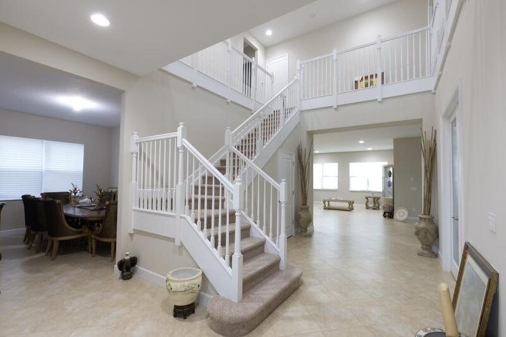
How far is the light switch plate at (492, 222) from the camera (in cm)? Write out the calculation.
Edges: (491, 212), (492, 232)
Actual size ≈ 13.9 cm
Size in the image = √((492 − 491)² + (232 − 212)²) = 20 px
Focal length ≈ 240 px
Depth = focal length × actual size ÷ size in the image = 240 × 13.9 ÷ 20 = 166.8 cm
